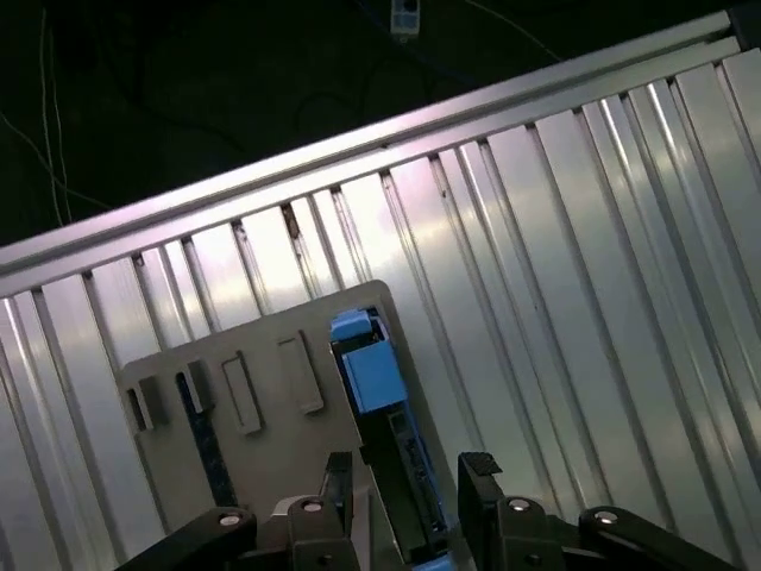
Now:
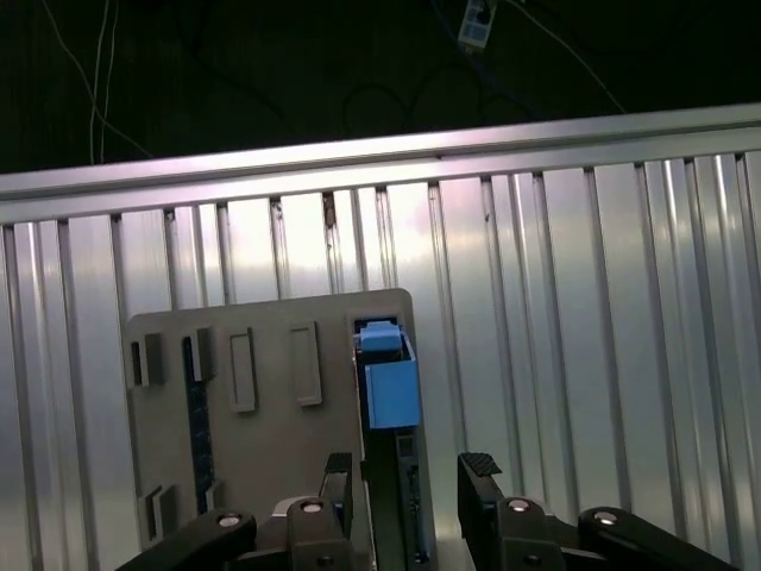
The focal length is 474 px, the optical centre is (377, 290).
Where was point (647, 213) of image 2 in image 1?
[596, 155]
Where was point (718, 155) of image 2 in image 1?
[650, 83]
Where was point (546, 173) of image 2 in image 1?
[490, 138]
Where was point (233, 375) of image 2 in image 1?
[233, 399]
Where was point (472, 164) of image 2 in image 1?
[418, 146]
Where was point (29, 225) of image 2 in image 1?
[4, 301]
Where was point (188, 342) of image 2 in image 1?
[182, 377]
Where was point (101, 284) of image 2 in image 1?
[87, 342]
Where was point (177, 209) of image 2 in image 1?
[144, 253]
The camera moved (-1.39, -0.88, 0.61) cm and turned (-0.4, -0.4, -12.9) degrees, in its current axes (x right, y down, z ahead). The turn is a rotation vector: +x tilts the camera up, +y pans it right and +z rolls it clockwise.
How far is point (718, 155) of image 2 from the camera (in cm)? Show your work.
Match in image 1: (650, 83)
Lens distortion: small
Without the rotation = (650, 83) rotated by (0.4, 0.4, 12.9) degrees = (695, 145)
Shift in x = 695 - 718 = -23 px
Pixels from centre = 695 - 377 = 318 px
Depth = (focal length × move right - pixels from centre × move ahead) / shift = (474 × (-1.39) - 318 × 0.61) / (-23) = (-658.86 - 193.98) / (-23) = -852.84 / (-23) = 37.1 cm
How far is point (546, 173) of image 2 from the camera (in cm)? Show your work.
Match in image 1: (490, 138)
Lens distortion: small
Without the rotation = (490, 138) rotated by (0.4, 0.4, 12.9) degrees = (525, 164)
Shift in x = 525 - 546 = -21 px
Pixels from centre = 525 - 377 = 148 px
Depth = (focal length × move right - pixels from centre × move ahead) / shift = (474 × (-1.39) - 148 × 0.61) / (-21) = (-658.86 - 90.28) / (-21) = -749.14 / (-21) = 35.7 cm
